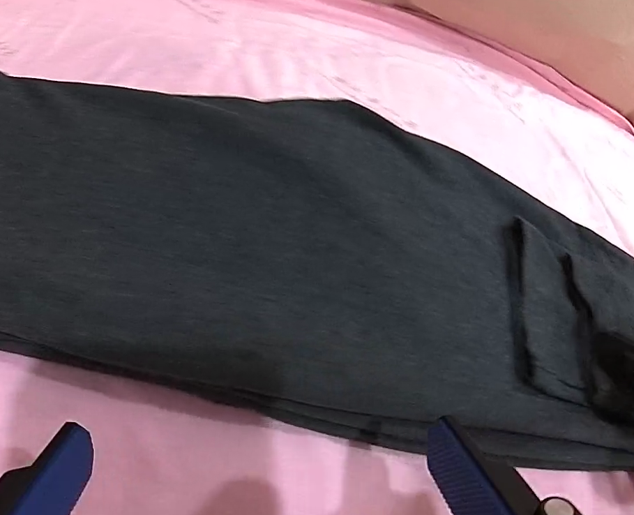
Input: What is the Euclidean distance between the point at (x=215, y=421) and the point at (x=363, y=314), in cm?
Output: 7.8 centimeters
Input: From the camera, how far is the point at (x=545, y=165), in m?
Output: 0.392 meters
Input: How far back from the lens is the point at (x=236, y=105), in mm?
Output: 252 millimeters
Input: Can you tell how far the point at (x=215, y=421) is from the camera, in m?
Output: 0.146 meters
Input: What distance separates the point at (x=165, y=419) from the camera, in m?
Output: 0.141 meters
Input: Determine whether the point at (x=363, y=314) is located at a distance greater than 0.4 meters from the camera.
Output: no
